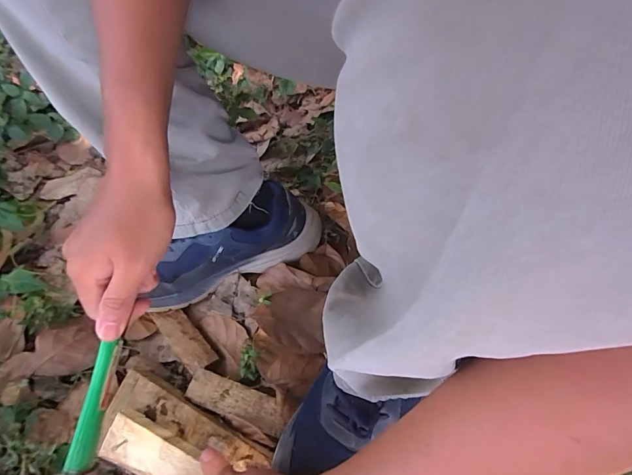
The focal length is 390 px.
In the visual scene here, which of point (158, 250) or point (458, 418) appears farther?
point (158, 250)

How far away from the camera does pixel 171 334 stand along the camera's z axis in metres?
0.477

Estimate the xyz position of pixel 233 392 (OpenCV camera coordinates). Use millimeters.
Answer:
(-91, 168, 426)

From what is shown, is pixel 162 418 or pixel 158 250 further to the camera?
pixel 162 418

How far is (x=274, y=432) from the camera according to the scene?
40.6 cm

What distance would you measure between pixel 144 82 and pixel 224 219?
189mm

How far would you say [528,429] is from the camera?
0.633ft

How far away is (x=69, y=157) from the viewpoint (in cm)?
70.4

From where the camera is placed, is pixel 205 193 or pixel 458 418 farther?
pixel 205 193

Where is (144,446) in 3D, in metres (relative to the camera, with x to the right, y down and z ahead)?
(-0.167, 0.202, 0.379)

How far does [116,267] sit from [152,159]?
8.3 cm

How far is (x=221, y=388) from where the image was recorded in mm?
428

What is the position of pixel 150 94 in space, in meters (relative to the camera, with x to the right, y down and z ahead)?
(-0.123, -0.106, 0.289)

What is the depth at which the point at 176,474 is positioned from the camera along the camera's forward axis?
1.199 ft

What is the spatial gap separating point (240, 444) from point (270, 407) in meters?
0.046

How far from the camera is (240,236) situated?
465mm

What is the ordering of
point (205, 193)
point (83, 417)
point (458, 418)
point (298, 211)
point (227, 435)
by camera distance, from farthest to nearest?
point (298, 211)
point (205, 193)
point (227, 435)
point (83, 417)
point (458, 418)

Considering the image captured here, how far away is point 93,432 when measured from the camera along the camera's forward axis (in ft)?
0.905

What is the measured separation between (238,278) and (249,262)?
0.106 ft

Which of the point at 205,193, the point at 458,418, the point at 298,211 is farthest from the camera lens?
the point at 298,211

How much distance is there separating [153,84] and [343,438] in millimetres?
327

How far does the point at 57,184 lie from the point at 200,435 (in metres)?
0.505

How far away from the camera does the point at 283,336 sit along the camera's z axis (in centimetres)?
44.7
